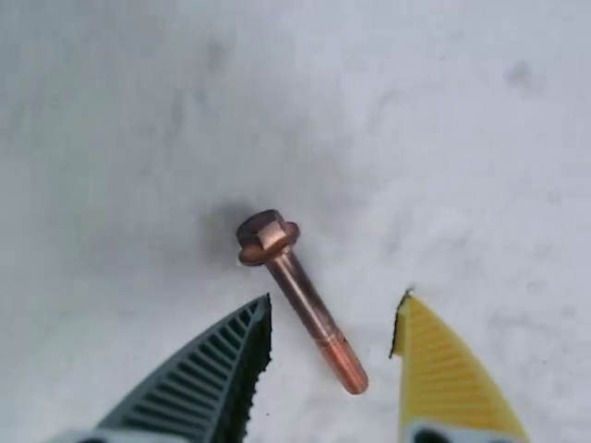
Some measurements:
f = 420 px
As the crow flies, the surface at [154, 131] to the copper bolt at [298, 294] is 0.07 meters.
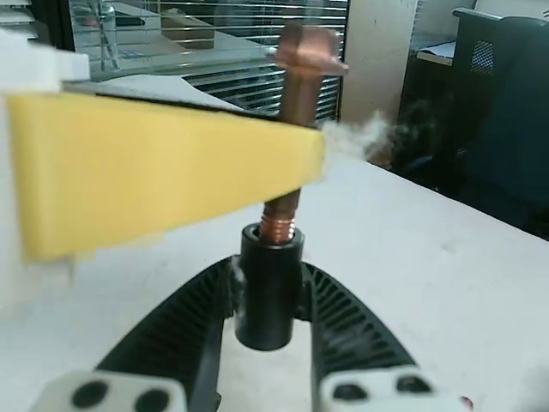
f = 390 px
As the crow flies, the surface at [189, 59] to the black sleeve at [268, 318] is 0.79 meters.
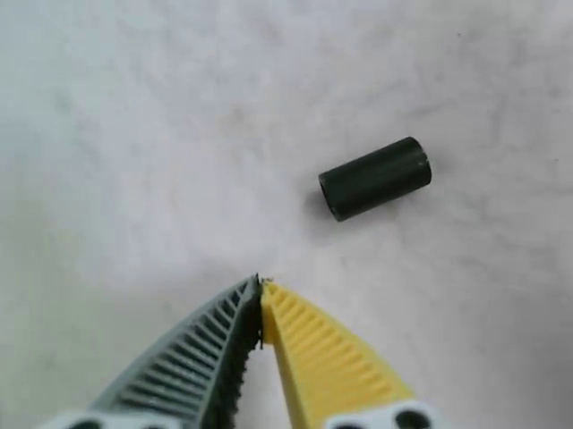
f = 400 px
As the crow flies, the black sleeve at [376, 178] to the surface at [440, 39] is 0.07 meters.
